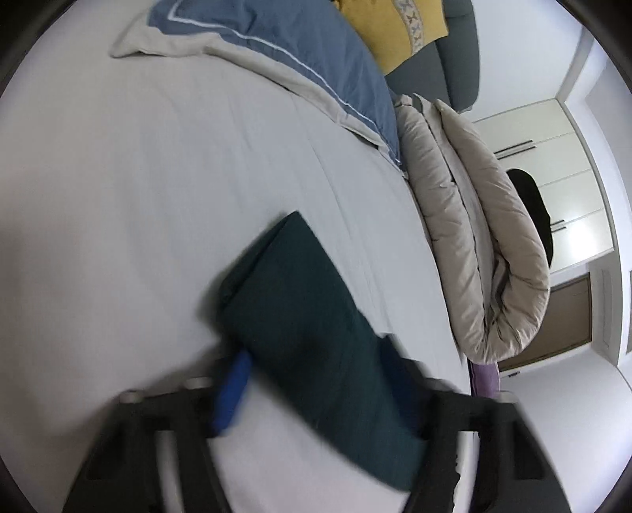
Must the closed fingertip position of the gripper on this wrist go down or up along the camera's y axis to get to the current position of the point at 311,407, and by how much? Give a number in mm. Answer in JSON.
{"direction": "down", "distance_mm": 40}

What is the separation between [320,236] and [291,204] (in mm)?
35

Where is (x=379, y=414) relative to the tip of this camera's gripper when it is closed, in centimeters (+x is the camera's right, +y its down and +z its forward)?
(4.9, 7.5, 3.2)

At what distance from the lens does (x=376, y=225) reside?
0.301 meters

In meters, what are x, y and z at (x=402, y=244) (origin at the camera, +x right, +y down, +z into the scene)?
(0.139, -0.047, 0.374)

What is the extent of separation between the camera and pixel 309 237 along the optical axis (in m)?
0.160

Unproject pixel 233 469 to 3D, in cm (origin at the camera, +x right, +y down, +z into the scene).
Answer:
(-3.6, 8.6, 7.6)

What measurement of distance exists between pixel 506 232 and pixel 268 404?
28.33 inches

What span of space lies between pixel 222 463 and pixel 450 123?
2.844 ft

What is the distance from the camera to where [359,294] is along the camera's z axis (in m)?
0.210

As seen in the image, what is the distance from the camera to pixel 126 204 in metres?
0.074

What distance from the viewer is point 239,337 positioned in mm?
102

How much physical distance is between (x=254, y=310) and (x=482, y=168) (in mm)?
736

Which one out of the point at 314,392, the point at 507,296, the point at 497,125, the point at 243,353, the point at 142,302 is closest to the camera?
the point at 142,302

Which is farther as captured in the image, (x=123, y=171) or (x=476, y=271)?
(x=476, y=271)

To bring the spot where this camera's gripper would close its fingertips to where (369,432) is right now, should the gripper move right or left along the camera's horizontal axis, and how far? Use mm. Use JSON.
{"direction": "right", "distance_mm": 39}

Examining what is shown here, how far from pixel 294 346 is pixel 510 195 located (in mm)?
723

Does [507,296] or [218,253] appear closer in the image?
[218,253]

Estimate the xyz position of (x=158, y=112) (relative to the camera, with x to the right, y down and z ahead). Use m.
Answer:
(-0.089, -0.091, 0.092)

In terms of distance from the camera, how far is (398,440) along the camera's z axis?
173 millimetres

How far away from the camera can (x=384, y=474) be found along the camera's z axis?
152 mm

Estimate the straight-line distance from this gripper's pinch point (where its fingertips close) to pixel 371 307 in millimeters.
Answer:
104

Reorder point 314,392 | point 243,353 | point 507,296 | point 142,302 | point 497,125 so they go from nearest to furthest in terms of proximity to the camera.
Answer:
point 142,302 < point 243,353 < point 314,392 < point 507,296 < point 497,125

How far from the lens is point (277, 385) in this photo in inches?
4.41

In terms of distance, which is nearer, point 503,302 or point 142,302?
point 142,302

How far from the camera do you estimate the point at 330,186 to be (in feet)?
0.762

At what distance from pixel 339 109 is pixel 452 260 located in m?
0.460
